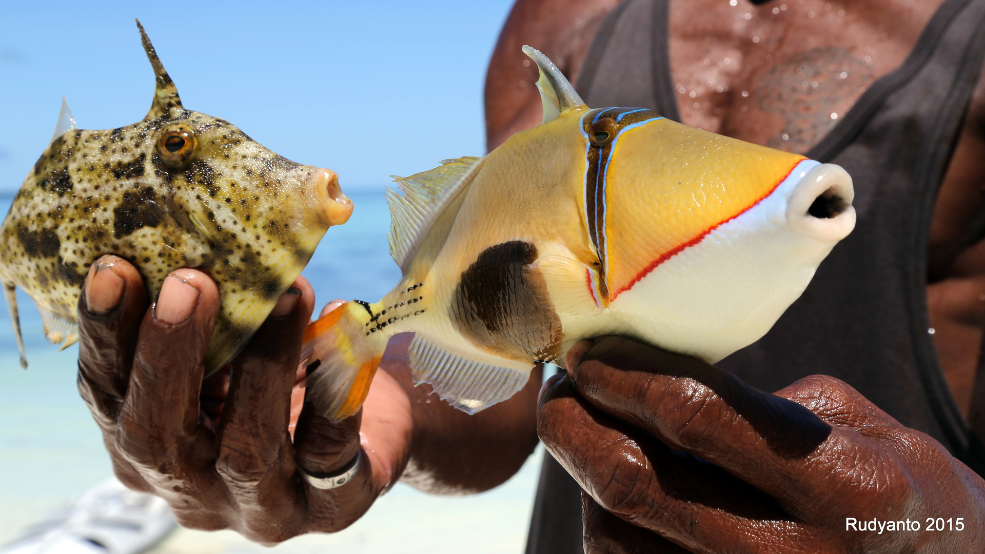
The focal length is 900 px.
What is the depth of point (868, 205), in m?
0.450
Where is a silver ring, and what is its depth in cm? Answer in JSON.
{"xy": [334, 477], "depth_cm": 35.6}
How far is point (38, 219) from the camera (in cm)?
29.2
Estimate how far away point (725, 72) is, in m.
0.508
